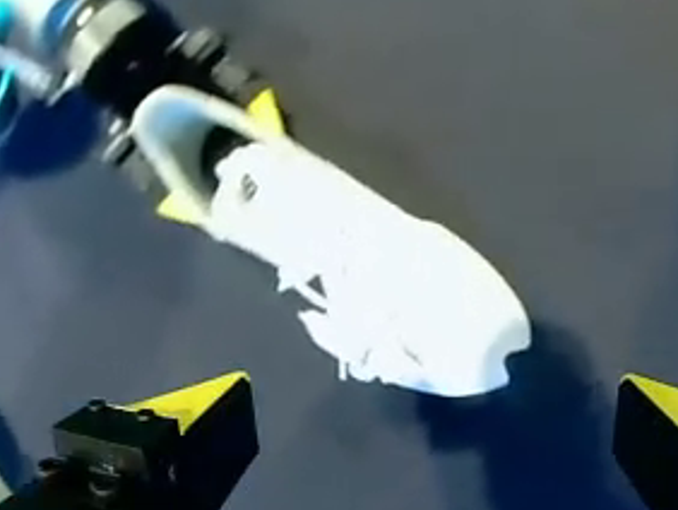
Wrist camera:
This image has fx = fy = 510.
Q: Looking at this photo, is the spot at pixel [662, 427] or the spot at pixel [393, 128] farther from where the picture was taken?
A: the spot at pixel [393, 128]
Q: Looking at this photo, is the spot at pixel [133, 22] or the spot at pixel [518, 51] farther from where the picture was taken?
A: the spot at pixel [518, 51]
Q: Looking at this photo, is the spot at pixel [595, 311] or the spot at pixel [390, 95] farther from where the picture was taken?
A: the spot at pixel [390, 95]
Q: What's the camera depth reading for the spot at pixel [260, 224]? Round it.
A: 29 cm
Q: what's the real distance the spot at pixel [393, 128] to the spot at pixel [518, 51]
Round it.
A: 12 cm
